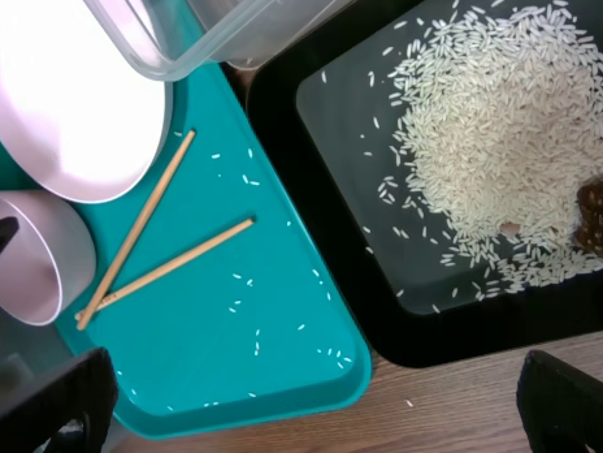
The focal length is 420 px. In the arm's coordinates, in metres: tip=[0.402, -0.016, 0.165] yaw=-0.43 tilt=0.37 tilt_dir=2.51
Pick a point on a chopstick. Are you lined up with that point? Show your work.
Chopstick: pixel (166, 177)
Spot straight below the gripper: (420, 182)
Error right in the picture ≈ -0.179 m
Error up in the picture ≈ -0.014 m
Picture right, in the arm's axes = (cos(yaw), sin(yaw)) = (cos(-0.43), sin(-0.43)) = (0.909, -0.417)
Picture up, in the arm's axes = (-sin(yaw), cos(yaw)) = (0.417, 0.909)
Move = error right * picture right + error up * picture up = -0.179 * (0.909, -0.417) + (-0.014) * (0.417, 0.909) = (-0.169, 0.062) m
Target = tip + move = (0.402, -0.016) + (-0.169, 0.062) = (0.233, 0.046) m
Distance to move = sqrt((-0.169)^2 + 0.062^2) = 0.180 m
Lined up (within 0.02 m)? 0.180 >= 0.02, so no
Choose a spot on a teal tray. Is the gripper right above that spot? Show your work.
Teal tray: pixel (198, 385)
Spot straight below the gripper: (420, 182)
Error right in the picture ≈ -0.176 m
Error up in the picture ≈ -0.206 m
Picture right, in the arm's axes = (cos(yaw), sin(yaw)) = (cos(-0.43), sin(-0.43)) = (0.909, -0.417)
Picture up, in the arm's axes = (-sin(yaw), cos(yaw)) = (0.417, 0.909)
Move = error right * picture right + error up * picture up = -0.176 * (0.909, -0.417) + (-0.206) * (0.417, 0.909) = (-0.246, -0.114) m
Target = tip + move = (0.402, -0.016) + (-0.246, -0.114) = (0.156, -0.130) m
Distance to move = sqrt((-0.246)^2 + (-0.114)^2) = 0.271 m
Lined up (within 0.02 m)? 0.271 >= 0.02, so no
